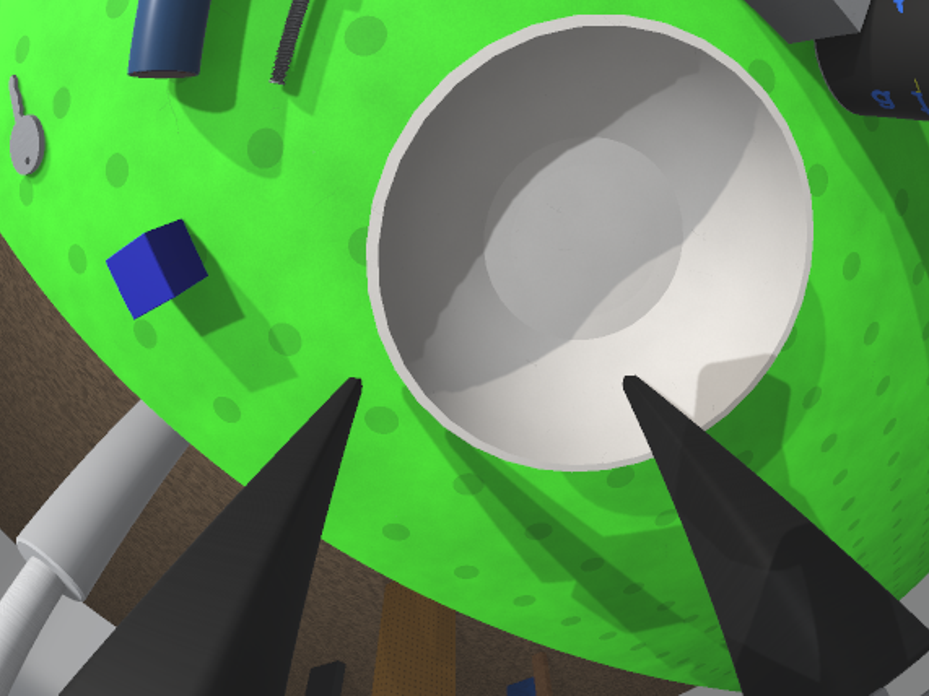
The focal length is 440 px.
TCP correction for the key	20.8cm left; 10.4cm up
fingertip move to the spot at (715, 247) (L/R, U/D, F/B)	7.6cm right; 4.4cm up; 1.1cm forward
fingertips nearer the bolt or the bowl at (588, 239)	the bowl
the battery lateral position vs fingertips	9.8cm left
